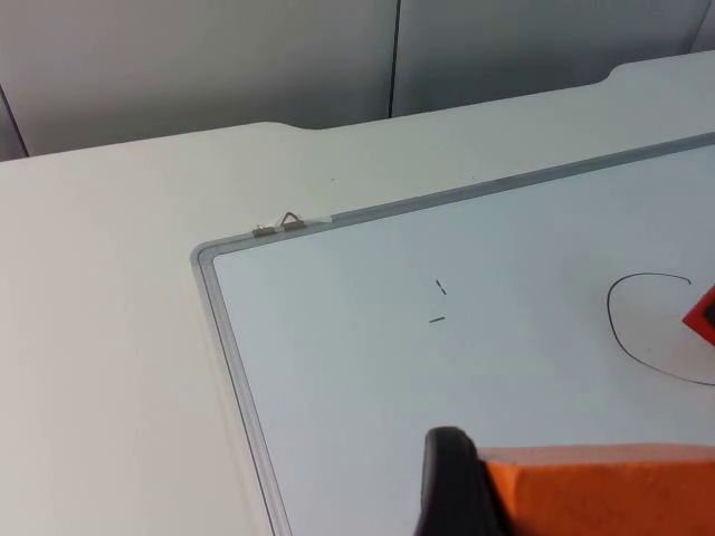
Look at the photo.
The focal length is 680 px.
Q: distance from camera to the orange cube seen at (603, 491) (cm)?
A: 10cm
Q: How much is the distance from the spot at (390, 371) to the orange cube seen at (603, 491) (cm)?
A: 39cm
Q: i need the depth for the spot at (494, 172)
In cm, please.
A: 67cm
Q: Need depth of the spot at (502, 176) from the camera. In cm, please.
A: 66cm
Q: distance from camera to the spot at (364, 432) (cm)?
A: 46cm
